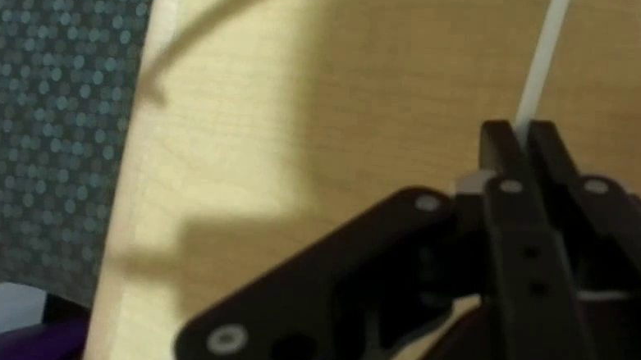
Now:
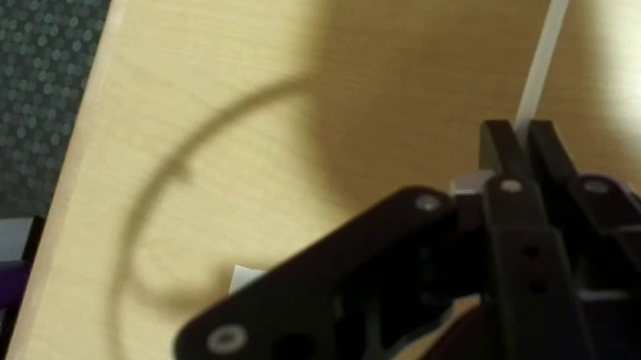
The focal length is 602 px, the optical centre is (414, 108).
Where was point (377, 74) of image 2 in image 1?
[579, 156]
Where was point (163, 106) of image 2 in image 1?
[237, 217]
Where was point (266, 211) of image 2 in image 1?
out of view
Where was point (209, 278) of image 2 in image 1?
out of view
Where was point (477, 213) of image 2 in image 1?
on the gripper
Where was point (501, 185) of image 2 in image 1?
on the gripper
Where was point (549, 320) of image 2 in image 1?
on the gripper
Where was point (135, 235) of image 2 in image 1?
out of view
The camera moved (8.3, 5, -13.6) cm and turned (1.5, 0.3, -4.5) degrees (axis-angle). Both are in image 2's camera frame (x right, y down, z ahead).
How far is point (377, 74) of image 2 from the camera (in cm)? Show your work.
Match in image 1: (579, 156)
Lens distortion: small
Corrected for the turn = (579, 156) rotated by (-1.5, -0.3, 4.5) degrees = (571, 185)
Disparity in x = 571 - 377 = 194 px
Pixels from centre = 571 - 414 = 157 px
Depth = (focal length × move right - pixels from centre × move ahead) / disparity = (602 × 8.3 - 157 × (-13.6)) / 194 = (4996.6 - (-2135.2)) / 194 = 7131.8 / 194 = 36.8 cm
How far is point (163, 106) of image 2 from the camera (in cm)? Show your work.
Match in image 1: (237, 217)
Lens distortion: small
Corrected for the turn = (237, 217) rotated by (-1.5, -0.3, 4.5) degrees = (224, 219)
Disparity in y = 219 - 106 = 113 px
Pixels from centre = 219 - 108 = 111 px
Depth = (focal length × move down - pixels from centre × move ahead) / disparity = (602 × 5 - 111 × (-13.6)) / 113 = (3010 - (-1509.6)) / 113 = 4519.6 / 113 = 40.0 cm
